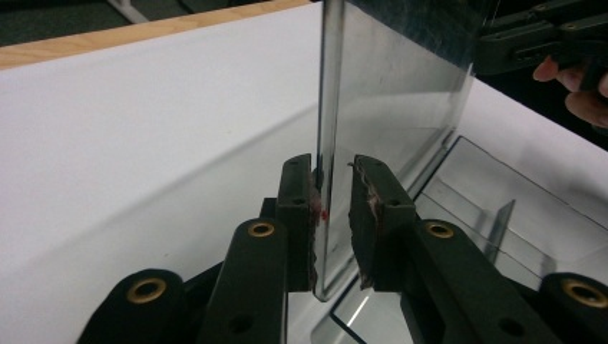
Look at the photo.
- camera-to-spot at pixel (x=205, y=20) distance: 35.0 cm
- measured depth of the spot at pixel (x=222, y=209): 19.5 cm
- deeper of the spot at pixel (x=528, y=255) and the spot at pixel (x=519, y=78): the spot at pixel (x=519, y=78)
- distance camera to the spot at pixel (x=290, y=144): 25.1 cm
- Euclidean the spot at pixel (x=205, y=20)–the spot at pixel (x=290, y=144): 20.5 cm
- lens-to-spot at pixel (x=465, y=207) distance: 24.6 cm
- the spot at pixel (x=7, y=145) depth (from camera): 18.7 cm
